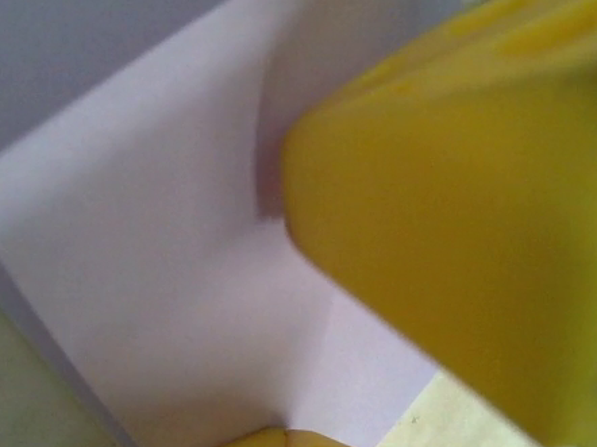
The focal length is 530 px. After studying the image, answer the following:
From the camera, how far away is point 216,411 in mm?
82

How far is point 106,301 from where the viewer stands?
68 mm

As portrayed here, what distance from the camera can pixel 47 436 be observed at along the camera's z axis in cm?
6.5

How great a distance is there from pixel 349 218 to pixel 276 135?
0.033 metres

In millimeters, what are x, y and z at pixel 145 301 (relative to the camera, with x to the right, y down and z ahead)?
(-21, 11, 72)

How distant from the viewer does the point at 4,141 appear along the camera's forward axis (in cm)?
5.9

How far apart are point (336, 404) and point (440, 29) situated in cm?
6.8

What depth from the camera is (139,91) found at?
2.69 inches

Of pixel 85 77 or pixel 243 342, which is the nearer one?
pixel 85 77

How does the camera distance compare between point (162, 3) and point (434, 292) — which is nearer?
point (434, 292)

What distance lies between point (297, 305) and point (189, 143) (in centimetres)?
3.4

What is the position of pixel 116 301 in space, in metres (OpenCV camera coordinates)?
(-0.024, 0.010, 0.069)

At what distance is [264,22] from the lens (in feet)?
0.260

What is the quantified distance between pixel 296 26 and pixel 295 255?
0.036 meters

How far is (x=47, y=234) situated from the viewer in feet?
0.206

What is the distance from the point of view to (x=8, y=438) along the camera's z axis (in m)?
0.062

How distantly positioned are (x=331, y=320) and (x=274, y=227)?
23 millimetres

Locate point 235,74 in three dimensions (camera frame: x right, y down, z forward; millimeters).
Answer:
(-9, -21, 77)

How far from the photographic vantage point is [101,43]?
0.065 metres

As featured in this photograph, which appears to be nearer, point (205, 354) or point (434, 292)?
point (434, 292)
